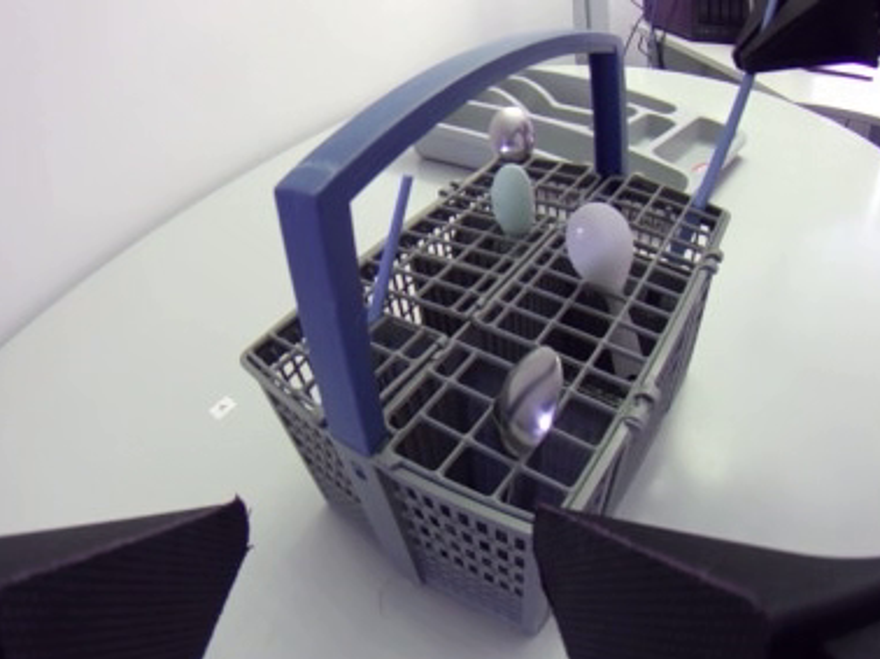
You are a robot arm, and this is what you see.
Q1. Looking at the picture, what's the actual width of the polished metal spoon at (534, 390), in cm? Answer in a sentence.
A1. The polished metal spoon at (534, 390) measures 1.8 cm across.

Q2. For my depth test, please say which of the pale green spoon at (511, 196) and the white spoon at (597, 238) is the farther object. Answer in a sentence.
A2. Comparing how far the pale green spoon at (511, 196) and the white spoon at (597, 238) are from the camera, the farther is the pale green spoon.

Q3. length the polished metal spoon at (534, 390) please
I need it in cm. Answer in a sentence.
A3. The longest visible dimension of the polished metal spoon at (534, 390) is 3.4 cm.

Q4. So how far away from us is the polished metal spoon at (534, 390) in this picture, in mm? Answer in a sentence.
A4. The range from the camera to the polished metal spoon at (534, 390) is 154 mm.

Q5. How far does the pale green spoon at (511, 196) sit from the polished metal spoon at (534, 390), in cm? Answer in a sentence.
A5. From the polished metal spoon at (534, 390) to the pale green spoon at (511, 196) it is 11.4 cm.

